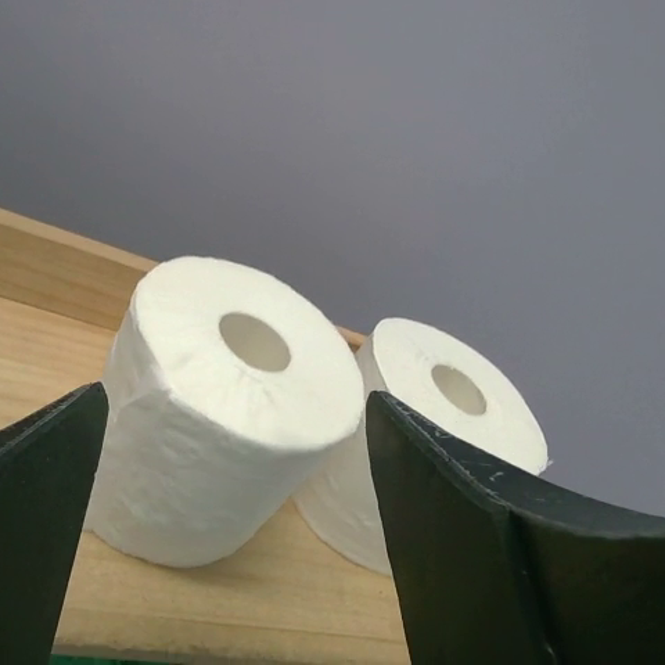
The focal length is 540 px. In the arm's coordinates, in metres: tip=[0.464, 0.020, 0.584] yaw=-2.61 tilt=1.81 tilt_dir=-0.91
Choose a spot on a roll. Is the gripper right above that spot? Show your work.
Roll: pixel (234, 381)
Spot straight below the gripper: (92, 624)
Error right in the picture ≈ 0.012 m
Error up in the picture ≈ 0.051 m
Picture right, in the arm's axes = (cos(yaw), sin(yaw)) = (cos(-2.61), sin(-2.61)) = (-0.862, -0.507)
Picture up, in the arm's axes = (-sin(yaw), cos(yaw)) = (0.507, -0.862)
Move = error right × picture right + error up × picture up = 0.012 × (-0.862, -0.507) + 0.051 × (0.507, -0.862) = (0.016, -0.050) m
New position = tip + move = (0.464, 0.020) + (0.016, -0.050) = (0.480, -0.030) m
Length of the move = √(0.016² + (-0.050)²) = 0.052 m
Lined up (within 0.02 m)? 0.052 ≥ 0.02, so no
